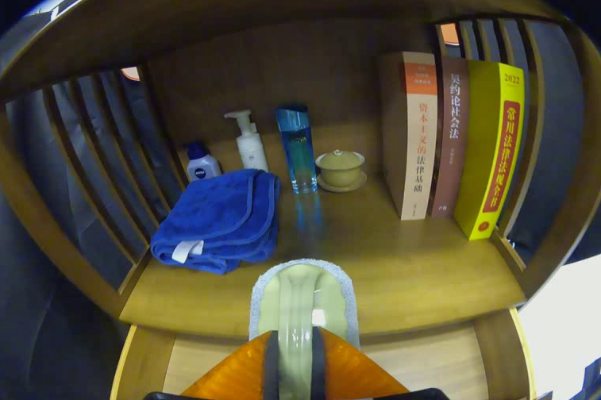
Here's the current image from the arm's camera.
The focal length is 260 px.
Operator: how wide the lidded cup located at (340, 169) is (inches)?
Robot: 3.0 in
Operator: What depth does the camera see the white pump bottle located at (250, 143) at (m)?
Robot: 0.443 m
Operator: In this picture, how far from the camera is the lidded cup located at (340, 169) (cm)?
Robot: 41.2 cm
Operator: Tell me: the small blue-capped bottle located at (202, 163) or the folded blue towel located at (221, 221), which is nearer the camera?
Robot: the folded blue towel
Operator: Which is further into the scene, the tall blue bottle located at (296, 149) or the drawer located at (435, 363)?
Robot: the tall blue bottle
